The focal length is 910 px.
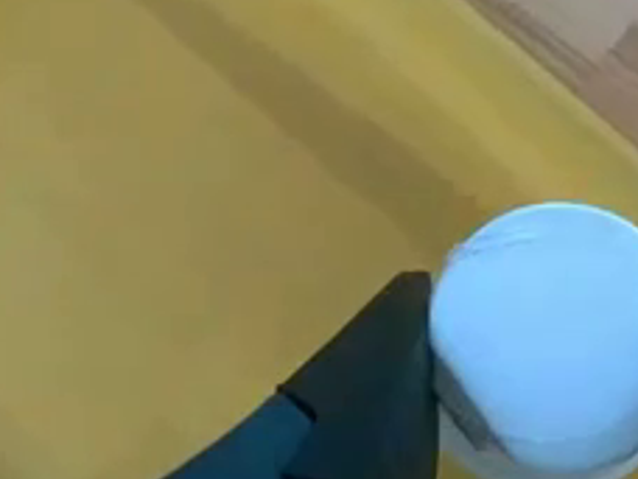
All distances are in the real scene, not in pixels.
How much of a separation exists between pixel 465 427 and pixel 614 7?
0.137 meters

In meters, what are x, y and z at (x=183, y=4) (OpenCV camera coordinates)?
(-0.031, -0.056, 0.217)

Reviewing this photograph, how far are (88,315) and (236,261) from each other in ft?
0.118

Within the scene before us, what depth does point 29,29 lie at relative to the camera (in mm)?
225

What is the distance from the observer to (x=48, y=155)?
0.223 m

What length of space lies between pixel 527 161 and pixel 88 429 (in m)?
0.115

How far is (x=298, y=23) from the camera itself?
211 mm

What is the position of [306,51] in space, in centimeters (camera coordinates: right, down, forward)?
(-0.2, -4.3, 21.0)

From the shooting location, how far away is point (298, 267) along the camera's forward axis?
209 millimetres

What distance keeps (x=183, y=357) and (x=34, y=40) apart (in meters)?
0.083

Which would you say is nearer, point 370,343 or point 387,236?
point 370,343

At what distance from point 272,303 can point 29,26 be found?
89 mm

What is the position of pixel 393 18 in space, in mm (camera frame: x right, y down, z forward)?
(17, -51, 206)

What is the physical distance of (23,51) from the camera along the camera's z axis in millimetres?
225

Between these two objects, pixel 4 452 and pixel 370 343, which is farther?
pixel 4 452

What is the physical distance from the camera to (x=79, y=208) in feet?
0.725

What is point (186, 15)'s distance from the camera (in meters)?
0.217

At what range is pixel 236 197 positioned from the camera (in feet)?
0.698

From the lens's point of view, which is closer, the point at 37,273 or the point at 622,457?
the point at 622,457

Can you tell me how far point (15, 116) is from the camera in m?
0.225

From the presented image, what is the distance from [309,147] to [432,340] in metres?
0.125
